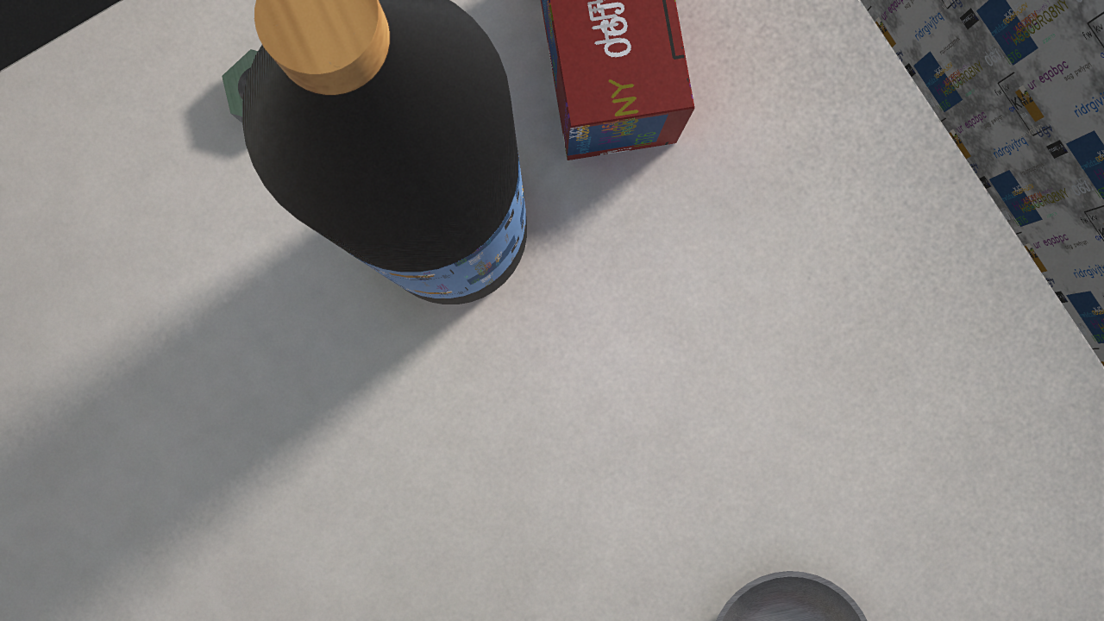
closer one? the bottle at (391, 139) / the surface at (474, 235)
The bottle at (391, 139) is closer to the camera.
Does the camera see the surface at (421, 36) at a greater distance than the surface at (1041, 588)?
nope
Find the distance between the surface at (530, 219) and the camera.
Around 53.3 cm.
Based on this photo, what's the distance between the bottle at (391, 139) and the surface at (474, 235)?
approx 9.1 cm
